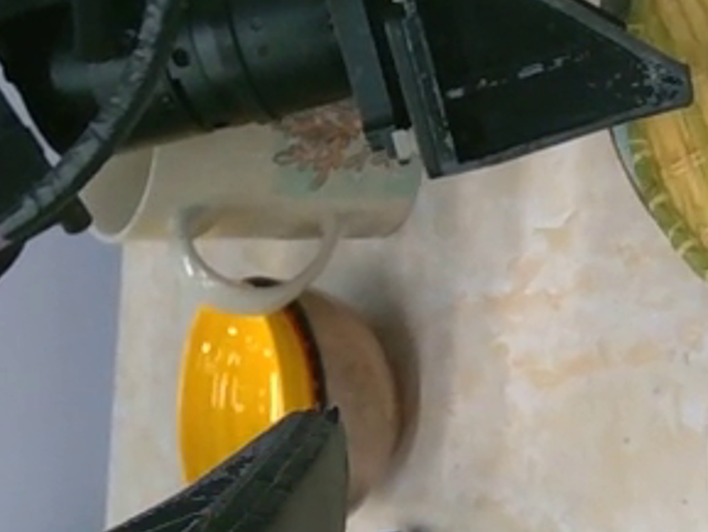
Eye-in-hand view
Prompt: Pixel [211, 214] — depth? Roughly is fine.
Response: The depth is 47 cm.

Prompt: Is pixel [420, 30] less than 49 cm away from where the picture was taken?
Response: yes

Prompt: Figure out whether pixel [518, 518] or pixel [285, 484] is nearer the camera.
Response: The closer one is pixel [285, 484].

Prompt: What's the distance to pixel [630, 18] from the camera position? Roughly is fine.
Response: Its depth is about 37 cm.

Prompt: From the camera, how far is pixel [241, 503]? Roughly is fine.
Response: The depth is 11 cm.

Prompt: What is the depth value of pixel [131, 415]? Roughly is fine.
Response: It's 81 cm away.

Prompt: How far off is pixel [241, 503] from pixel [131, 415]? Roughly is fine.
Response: 72 cm

